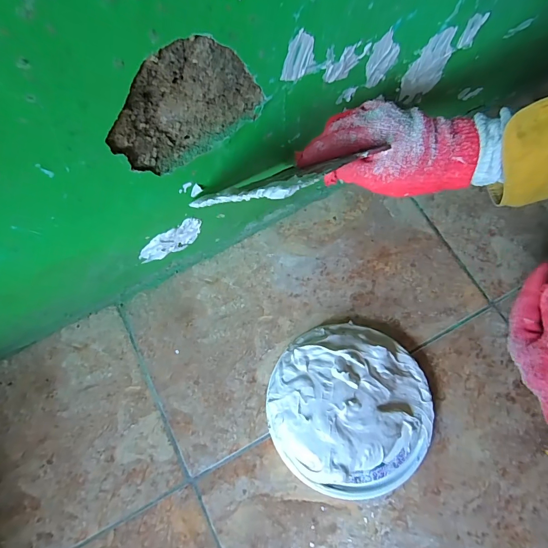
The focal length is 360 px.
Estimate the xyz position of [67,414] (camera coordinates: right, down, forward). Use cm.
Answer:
(-23.0, 15.7, 39.8)

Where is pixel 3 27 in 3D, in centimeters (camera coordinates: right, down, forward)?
(-13.1, -11.9, 17.3)

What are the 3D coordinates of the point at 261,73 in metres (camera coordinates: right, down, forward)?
(-0.009, -0.151, 0.270)

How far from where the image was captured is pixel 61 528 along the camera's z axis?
14.34 inches

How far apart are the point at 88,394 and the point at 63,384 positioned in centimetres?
3.2

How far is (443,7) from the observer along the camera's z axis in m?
0.306

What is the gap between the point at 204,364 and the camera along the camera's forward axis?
0.417 meters

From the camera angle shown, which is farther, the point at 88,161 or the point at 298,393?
the point at 298,393

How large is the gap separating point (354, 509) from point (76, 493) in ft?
0.951

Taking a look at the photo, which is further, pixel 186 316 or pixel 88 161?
pixel 186 316

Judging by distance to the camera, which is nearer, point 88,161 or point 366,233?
point 88,161

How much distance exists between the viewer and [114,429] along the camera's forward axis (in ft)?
1.295

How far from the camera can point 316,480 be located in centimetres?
36.4

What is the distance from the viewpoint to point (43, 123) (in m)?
0.221

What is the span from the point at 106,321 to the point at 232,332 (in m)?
0.154

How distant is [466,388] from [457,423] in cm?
4.1

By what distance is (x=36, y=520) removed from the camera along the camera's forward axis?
36.7 centimetres

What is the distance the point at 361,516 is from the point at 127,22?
0.455m

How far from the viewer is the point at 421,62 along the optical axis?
14.04 inches

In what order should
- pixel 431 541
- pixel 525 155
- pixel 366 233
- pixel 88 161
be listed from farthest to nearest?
pixel 366 233, pixel 431 541, pixel 525 155, pixel 88 161

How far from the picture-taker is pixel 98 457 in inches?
15.15

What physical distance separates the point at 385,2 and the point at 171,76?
17.5 centimetres

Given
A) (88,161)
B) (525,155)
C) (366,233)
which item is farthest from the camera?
(366,233)
